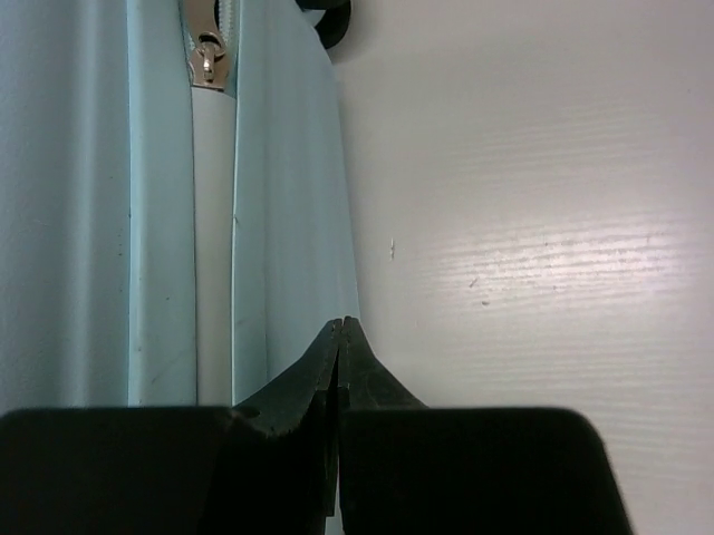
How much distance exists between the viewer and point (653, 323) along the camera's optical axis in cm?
20.1

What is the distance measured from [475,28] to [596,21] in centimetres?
6.3

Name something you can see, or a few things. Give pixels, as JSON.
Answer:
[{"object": "shell", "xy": [283, 223]}]

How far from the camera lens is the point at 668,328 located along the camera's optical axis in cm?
19.9

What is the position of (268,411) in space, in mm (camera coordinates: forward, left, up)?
(74, 15, -24)

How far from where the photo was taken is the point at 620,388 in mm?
201

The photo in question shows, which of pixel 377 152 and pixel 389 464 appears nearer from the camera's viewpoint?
pixel 389 464

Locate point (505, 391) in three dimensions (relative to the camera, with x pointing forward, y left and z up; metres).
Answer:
(0.216, -0.072, -0.059)

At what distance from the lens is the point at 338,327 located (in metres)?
0.135

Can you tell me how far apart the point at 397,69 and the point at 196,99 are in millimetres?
137

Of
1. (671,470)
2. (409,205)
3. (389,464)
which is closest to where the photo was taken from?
(389,464)

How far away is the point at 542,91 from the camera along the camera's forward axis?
0.776 ft

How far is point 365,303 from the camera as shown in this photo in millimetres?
244

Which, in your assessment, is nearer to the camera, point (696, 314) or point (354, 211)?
point (696, 314)

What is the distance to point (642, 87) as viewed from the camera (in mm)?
221

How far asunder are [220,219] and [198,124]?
0.130ft

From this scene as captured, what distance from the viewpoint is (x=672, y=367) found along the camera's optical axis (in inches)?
7.72

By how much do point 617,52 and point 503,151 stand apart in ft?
0.250
